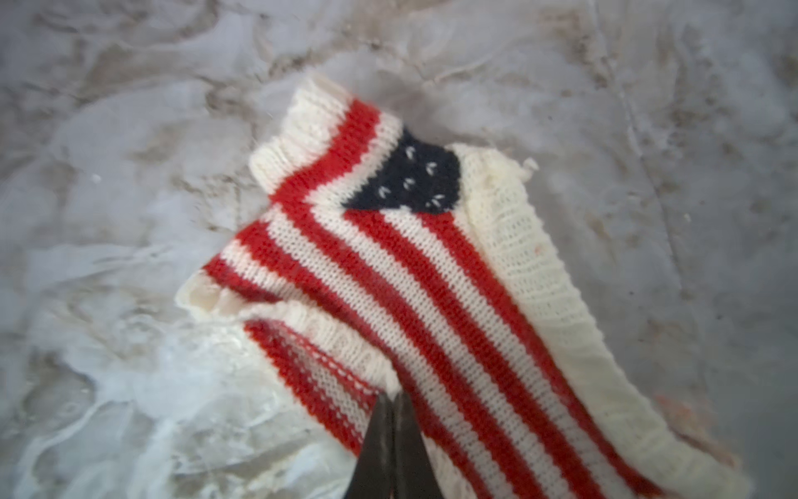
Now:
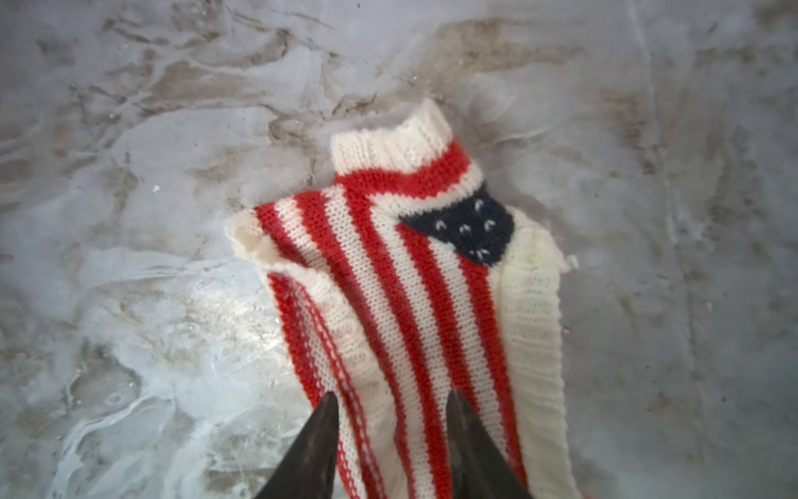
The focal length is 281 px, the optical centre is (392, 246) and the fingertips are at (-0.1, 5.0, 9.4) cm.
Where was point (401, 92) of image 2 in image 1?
[336, 42]
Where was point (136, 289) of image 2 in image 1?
[83, 287]
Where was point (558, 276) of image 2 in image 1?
[522, 186]
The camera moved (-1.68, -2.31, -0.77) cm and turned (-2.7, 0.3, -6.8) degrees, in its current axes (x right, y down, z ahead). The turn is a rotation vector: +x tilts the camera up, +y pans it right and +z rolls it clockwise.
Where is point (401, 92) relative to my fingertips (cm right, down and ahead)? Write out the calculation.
Match in image 1: (336, 42)
Lens distortion: small
With the camera's turn undone = (336, 42) rotated by (2.7, -0.3, 6.8) degrees = (359, 15)
Shift in y = 15 - 92 = -77 px
Pixels from centre = 15 - 246 = -231 px
Depth = (focal length * move down - pixels from centre * move ahead) / shift = (281 * (-2.31) - (-231) * (-0.77)) / (-77) = (-649.11 - 177.87) / (-77) = -826.98 / (-77) = 10.7 cm
Right of the camera ~ 0.3 cm
Down from the camera ~ -5.5 cm
Offset = (right, down, depth) - fingertips = (0.3, -5.5, 10.7) - (-0.1, 5.0, 9.4) = (0.4, -10.5, 1.3) cm
Between the fingers? no
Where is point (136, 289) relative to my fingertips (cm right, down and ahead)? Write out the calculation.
Match in image 1: (83, 287)
Lens distortion: small
With the camera's turn undone = (83, 287) rotated by (2.7, -0.3, 6.8) degrees = (79, 237)
Shift in x = 79 - 136 = -57 px
Pixels from centre = 79 - 392 = -313 px
Depth = (focal length * move right - pixels from centre * move ahead) / shift = (281 * (-1.68) - (-313) * (-0.77)) / (-57) = (-472.08 - 241.01) / (-57) = -713.09 / (-57) = 12.5 cm
Right of the camera = (x - centre x) * depth / focal length = (136 - 392) * 12.5 / 281 = -11.4 cm
Down from the camera = (y - centre y) * depth / focal length = (289 - 246) * 12.5 / 281 = 1.9 cm
Offset = (right, down, depth) - fingertips = (-11.4, 1.9, 12.5) - (-0.1, 5.0, 9.4) = (-11.3, -3.1, 3.1) cm
Between the fingers? no
